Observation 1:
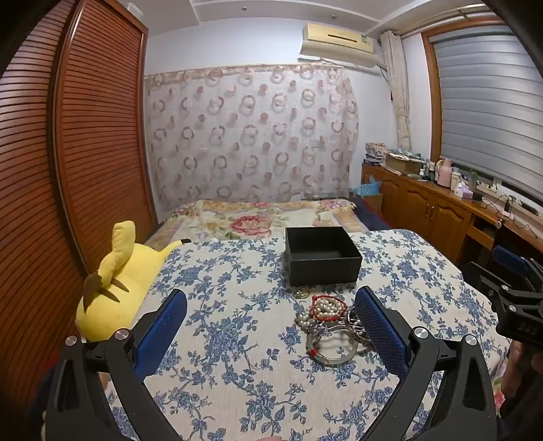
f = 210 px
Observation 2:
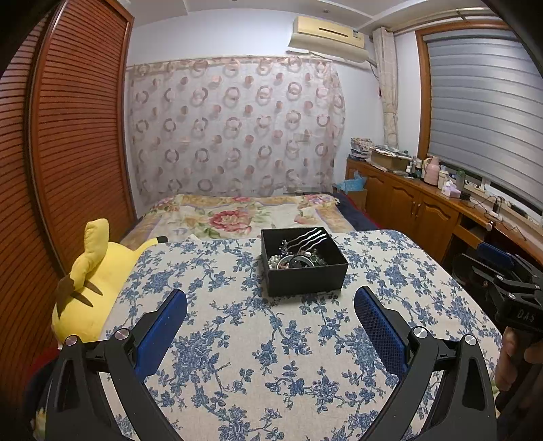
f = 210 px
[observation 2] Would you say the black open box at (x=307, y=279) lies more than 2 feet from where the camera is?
No.
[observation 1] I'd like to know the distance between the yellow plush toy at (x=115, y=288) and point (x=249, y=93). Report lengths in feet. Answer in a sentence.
A straight line from the yellow plush toy at (x=115, y=288) to point (x=249, y=93) would be 6.8 feet long.
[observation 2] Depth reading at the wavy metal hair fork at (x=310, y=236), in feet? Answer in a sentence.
The scene depth at the wavy metal hair fork at (x=310, y=236) is 1.4 feet.
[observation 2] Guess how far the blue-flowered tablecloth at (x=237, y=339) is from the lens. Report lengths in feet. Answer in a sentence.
The z-distance from the camera to the blue-flowered tablecloth at (x=237, y=339) is 0.8 feet.
